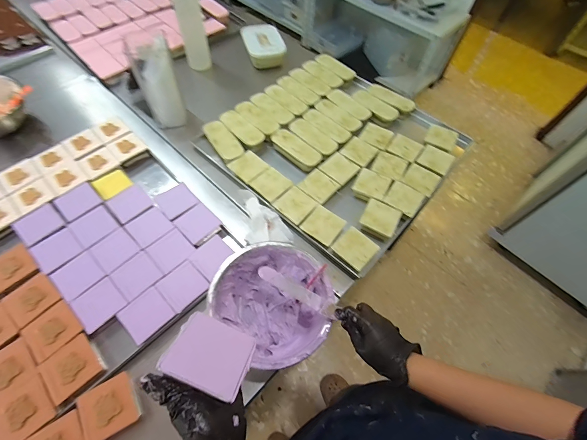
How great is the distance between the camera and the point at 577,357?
4.044ft

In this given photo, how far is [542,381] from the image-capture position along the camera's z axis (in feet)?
3.86

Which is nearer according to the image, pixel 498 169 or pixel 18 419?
pixel 18 419

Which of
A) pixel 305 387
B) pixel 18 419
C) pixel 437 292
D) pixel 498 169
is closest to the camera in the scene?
pixel 18 419

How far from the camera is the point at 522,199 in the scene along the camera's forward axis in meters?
1.61

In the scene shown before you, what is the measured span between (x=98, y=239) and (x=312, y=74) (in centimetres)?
78.7

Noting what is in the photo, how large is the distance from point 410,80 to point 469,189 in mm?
778

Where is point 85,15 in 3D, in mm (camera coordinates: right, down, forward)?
(-763, -752, 1073)

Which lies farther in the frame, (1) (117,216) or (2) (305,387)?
(2) (305,387)

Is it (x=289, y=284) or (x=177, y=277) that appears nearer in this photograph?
(x=289, y=284)

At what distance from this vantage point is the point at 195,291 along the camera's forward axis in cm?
60.4

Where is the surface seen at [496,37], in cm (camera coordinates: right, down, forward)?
(145.1, -130.1, 208.9)

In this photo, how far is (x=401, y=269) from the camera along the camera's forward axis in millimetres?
1392

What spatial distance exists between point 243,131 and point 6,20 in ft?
3.26

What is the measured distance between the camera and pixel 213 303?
54.2 centimetres

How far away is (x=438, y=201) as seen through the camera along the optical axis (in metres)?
1.59

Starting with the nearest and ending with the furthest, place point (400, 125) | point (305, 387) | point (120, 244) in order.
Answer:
point (120, 244) → point (400, 125) → point (305, 387)

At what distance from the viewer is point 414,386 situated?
0.41m

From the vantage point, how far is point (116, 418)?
492 mm

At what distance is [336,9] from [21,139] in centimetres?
189.2

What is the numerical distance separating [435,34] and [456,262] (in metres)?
1.19

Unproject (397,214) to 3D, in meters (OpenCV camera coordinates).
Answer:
(0.255, -0.014, 0.719)

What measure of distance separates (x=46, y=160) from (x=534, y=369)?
6.075ft
